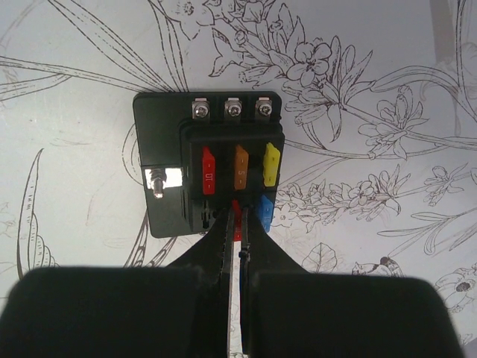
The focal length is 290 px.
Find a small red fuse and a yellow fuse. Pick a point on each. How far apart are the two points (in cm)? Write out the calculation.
Small red fuse: pixel (207, 158), depth ≈ 12.8 cm
Yellow fuse: pixel (272, 153), depth ≈ 13.4 cm
Offset in the image plane ≈ 2.9 cm
Depth offset = 13.4 − 12.8 = 0.6 cm
Distance = √(offset in the image plane² + depth offset²) = √(2.9² + 0.6²) = 3.0 cm
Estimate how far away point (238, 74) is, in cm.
13.8
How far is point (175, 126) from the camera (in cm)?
13.9
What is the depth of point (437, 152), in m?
0.197
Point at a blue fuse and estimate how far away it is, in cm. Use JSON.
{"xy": [265, 205], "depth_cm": 15.1}
